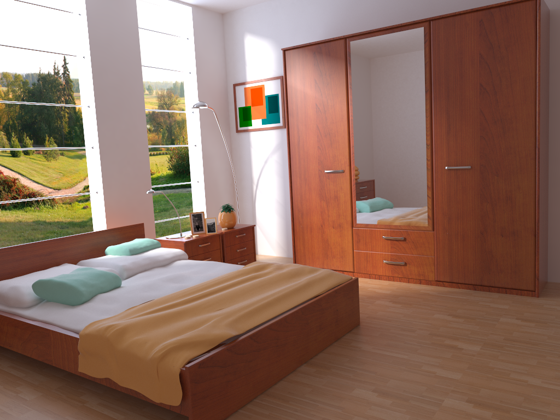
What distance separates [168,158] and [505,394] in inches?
215

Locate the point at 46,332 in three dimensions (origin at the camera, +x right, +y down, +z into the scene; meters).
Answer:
(-1.14, 0.60, 2.38)

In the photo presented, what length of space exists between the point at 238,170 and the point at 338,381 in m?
3.37

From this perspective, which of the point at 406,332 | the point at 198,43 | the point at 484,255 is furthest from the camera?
the point at 198,43

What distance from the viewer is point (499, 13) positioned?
10.7 ft

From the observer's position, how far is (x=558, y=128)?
11.6 ft

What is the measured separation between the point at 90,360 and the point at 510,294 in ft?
9.09

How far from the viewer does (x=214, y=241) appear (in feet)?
13.5

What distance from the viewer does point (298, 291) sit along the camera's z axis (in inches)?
104

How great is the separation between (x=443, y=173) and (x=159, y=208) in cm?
421

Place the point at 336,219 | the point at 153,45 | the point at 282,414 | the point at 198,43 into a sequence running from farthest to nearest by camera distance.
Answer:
the point at 153,45
the point at 198,43
the point at 336,219
the point at 282,414

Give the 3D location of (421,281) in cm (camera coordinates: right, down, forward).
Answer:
(110, 56, 379)

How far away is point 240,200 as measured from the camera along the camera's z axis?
211 inches

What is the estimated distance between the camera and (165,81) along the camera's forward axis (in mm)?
6600

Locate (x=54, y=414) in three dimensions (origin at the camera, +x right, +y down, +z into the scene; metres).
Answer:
(-0.97, 0.89, 2.10)

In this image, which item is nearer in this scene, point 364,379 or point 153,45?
point 364,379

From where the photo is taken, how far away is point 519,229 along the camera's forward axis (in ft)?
10.9

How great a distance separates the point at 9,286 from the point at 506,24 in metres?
3.53

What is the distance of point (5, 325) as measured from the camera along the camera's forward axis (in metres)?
2.63

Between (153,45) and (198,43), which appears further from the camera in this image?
(153,45)

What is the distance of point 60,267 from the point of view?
10.7ft

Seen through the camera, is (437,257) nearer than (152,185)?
Yes

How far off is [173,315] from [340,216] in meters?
2.14
